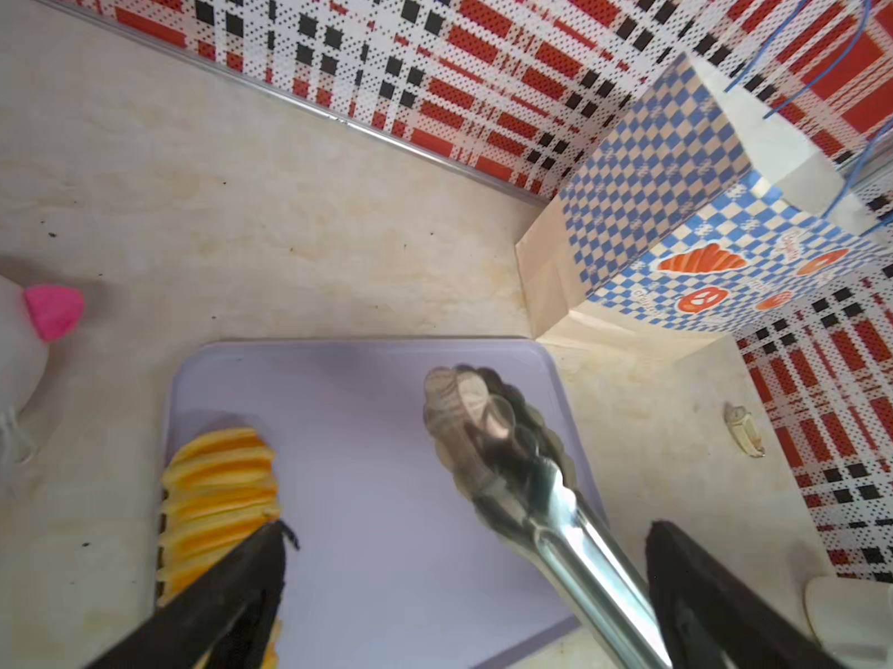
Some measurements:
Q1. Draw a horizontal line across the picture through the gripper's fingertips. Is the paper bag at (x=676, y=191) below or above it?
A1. above

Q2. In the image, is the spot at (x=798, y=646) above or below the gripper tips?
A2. below

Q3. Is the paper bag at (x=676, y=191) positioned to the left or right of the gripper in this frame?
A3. right

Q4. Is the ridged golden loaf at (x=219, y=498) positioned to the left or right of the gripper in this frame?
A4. left

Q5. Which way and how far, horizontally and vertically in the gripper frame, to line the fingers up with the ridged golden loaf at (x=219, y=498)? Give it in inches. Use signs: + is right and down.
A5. -6.0, 4.1

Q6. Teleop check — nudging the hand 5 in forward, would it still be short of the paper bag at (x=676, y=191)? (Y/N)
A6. Y

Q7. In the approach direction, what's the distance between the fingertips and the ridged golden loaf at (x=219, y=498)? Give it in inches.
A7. 4.2

